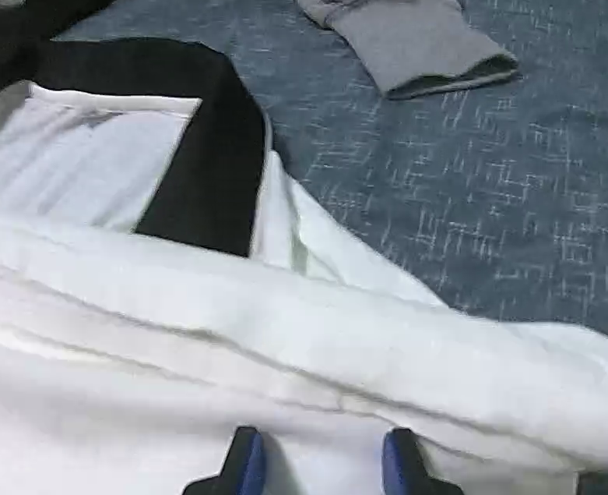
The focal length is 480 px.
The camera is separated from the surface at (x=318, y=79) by 9.0 inches.
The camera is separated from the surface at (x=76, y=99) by 9.2 inches.
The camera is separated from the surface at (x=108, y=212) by 7.1 inches.
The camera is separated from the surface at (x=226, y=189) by 6.2 inches.
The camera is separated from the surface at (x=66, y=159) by 8.1 inches.
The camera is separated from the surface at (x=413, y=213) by 6.7 inches.
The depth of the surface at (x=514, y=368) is 4.0 inches.
